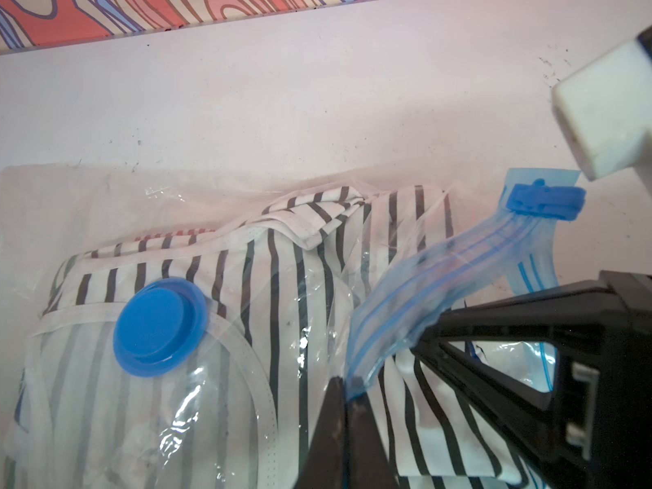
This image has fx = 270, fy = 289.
Which object lies further away from the lens, the point at (311, 291) or the point at (58, 175)?
Answer:
the point at (58, 175)
Which object lies further away from the lens, the point at (248, 314) or the point at (25, 291)?
Answer:
the point at (25, 291)
Which object lies further away from the lens, the point at (564, 294) or the point at (194, 62)?
Answer:
the point at (194, 62)
